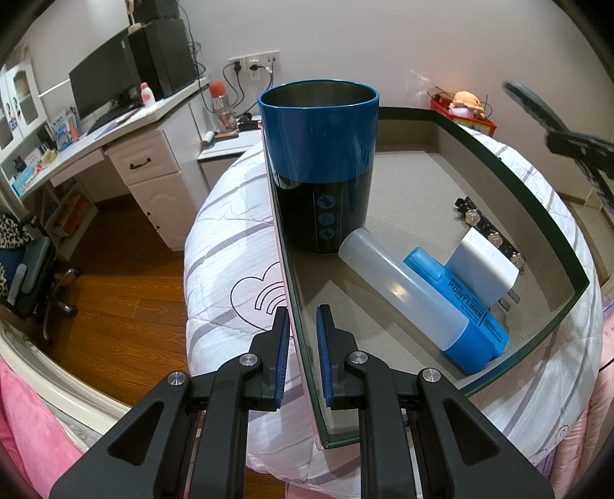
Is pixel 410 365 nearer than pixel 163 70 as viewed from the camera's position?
Yes

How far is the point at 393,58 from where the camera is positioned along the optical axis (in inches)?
30.35

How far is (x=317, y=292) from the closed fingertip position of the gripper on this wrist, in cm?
3.2

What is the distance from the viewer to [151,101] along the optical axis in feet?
2.045

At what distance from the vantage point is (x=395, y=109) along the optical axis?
235mm

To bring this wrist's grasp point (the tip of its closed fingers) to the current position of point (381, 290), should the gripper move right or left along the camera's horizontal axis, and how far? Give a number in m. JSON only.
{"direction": "right", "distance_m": 0.051}

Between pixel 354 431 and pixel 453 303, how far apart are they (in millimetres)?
97

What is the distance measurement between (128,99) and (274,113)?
4.263 feet

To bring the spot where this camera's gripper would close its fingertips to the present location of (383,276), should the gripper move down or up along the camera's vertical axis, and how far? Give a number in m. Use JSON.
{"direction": "up", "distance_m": 0.020}

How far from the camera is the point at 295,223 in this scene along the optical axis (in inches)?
6.21

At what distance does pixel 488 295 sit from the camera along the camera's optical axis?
12.0 cm

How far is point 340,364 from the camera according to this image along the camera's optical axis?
0.076 metres

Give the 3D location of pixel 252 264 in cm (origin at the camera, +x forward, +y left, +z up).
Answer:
(17.7, 3.6, -0.9)

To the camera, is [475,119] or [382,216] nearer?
[382,216]

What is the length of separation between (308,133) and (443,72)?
1.302m

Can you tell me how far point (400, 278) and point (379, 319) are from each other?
0.100ft

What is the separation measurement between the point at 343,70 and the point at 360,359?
1203 millimetres

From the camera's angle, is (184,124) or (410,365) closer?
(410,365)

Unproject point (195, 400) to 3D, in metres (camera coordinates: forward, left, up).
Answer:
(0.061, 0.034, -0.048)

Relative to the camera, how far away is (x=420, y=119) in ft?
0.804

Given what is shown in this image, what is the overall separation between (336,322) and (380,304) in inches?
1.28

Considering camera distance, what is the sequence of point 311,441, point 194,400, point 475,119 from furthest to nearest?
1. point 475,119
2. point 311,441
3. point 194,400

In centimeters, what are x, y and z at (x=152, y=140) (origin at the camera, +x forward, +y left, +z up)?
(62.8, 50.7, 38.2)

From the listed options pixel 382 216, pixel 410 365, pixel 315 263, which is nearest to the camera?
pixel 410 365

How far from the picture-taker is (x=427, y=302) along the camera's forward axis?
0.123 metres

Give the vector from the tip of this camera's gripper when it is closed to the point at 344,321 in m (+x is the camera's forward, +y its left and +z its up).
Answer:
(0.015, -0.028, -0.010)

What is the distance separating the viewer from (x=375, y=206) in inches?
8.12
